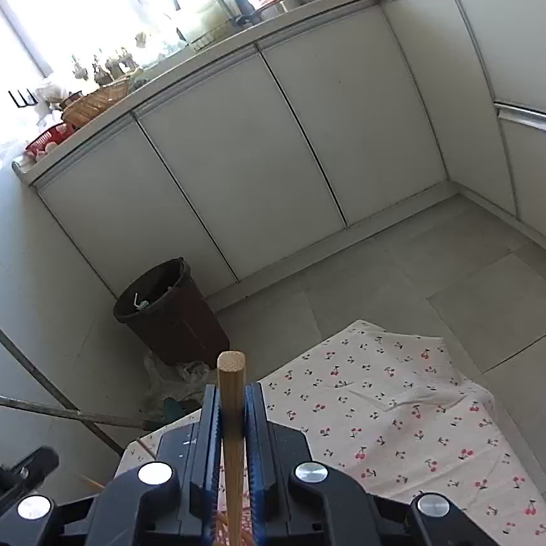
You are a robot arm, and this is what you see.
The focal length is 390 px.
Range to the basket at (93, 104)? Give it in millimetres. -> Approximately 1075 millimetres
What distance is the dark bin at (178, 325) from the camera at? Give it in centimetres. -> Approximately 106.4 centimetres
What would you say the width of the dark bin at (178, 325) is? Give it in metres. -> Approximately 0.215 metres
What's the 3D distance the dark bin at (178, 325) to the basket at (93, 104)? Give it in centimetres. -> Approximately 75.1 centimetres
